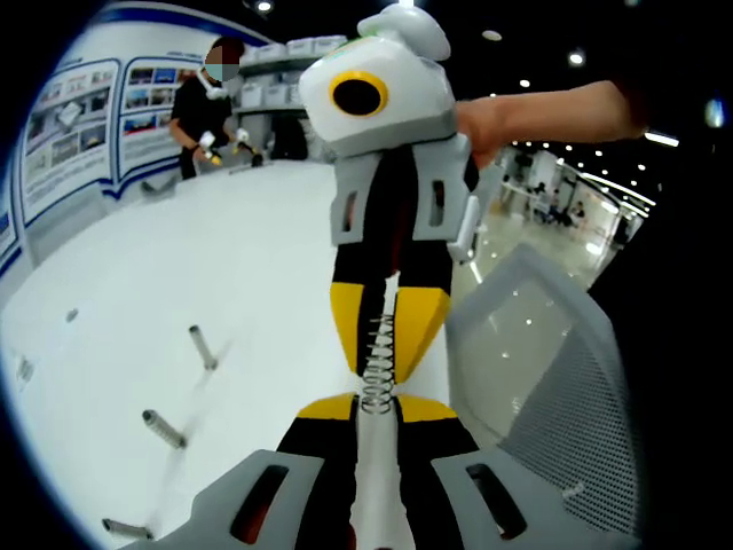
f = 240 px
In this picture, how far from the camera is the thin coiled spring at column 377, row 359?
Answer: Approximately 11.5cm.
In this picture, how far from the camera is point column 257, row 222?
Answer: Approximately 53.1cm.
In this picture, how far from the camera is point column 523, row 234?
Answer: Approximately 342.0cm.
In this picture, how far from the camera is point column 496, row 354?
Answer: Approximately 25.6cm.
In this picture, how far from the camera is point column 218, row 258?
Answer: Approximately 38.2cm.
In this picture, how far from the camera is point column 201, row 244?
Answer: Approximately 41.1cm.
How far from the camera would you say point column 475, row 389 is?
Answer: Approximately 24.5cm.
